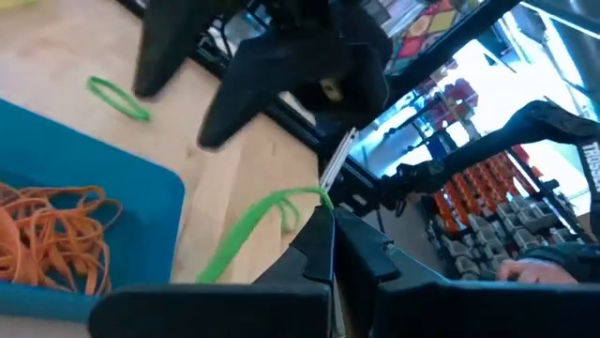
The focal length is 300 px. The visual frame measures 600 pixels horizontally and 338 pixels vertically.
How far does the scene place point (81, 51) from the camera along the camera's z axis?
0.378 m

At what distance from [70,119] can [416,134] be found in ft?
12.766

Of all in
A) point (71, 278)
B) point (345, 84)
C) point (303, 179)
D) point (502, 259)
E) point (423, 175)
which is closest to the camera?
point (345, 84)

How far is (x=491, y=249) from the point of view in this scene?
3052 mm

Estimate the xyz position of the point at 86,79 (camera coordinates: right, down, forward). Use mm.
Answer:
(-259, -111, 360)

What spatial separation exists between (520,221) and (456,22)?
10.846ft

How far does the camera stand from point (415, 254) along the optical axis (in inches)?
116.53

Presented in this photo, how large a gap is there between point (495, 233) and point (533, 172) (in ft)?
2.787

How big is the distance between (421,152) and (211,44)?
349.2cm

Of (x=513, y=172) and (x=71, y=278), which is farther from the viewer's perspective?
(x=513, y=172)

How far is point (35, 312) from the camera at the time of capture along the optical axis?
0.202 metres

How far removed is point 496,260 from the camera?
2972 millimetres

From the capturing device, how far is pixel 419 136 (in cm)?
376.9

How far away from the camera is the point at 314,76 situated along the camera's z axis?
0.142 meters

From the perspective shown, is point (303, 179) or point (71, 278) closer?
point (71, 278)

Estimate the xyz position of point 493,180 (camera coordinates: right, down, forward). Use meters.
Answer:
(2.215, 0.097, 3.495)

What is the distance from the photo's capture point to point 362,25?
0.163m
